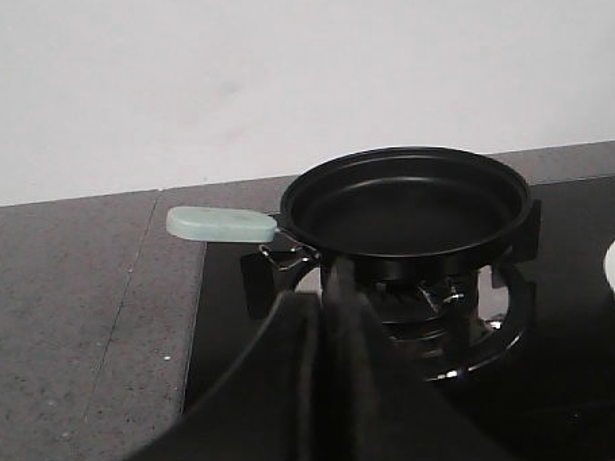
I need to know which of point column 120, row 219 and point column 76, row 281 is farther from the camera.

point column 120, row 219

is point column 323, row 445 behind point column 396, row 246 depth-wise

no

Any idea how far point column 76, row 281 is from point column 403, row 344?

around 290 mm

